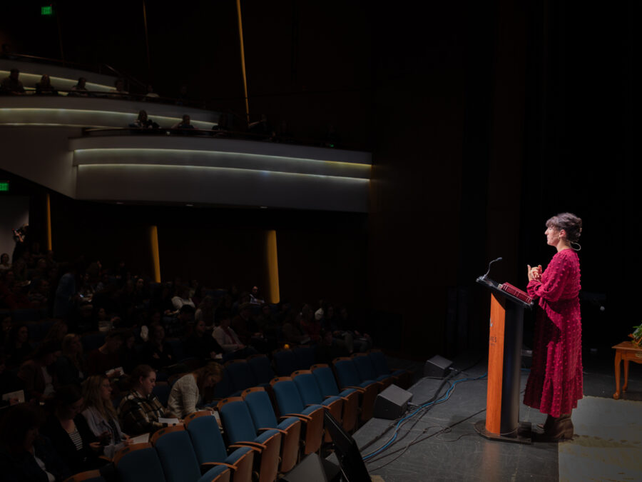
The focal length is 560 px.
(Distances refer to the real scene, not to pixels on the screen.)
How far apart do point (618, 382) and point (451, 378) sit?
60.8 inches

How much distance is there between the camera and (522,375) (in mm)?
5246

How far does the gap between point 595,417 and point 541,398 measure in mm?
882

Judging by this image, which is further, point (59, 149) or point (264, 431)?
point (59, 149)

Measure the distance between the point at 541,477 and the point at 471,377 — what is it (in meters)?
2.72

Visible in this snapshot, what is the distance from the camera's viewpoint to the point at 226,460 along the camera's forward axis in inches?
115

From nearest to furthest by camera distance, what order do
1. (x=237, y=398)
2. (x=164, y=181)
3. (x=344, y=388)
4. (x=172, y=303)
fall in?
(x=237, y=398)
(x=344, y=388)
(x=172, y=303)
(x=164, y=181)

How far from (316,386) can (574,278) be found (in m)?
2.28

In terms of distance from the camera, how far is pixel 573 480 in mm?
2718

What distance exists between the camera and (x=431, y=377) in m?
5.48

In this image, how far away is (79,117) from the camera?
9.48 meters

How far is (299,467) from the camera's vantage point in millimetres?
2093

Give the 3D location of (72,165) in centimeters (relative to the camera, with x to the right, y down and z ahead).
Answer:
(-427, -130, 954)

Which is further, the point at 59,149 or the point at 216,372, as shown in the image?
the point at 59,149

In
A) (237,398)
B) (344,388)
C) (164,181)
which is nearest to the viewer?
(237,398)

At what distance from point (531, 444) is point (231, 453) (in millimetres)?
1711

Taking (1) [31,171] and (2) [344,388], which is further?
(1) [31,171]

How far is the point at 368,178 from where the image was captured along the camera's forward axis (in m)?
9.87

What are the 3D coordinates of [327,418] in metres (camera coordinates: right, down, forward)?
(0.02, 0.67, 2.13)

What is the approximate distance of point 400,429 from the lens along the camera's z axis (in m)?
3.58

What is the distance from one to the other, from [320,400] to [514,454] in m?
1.80

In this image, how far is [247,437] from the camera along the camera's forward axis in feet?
11.3

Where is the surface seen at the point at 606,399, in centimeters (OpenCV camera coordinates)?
(213, 118, 422)
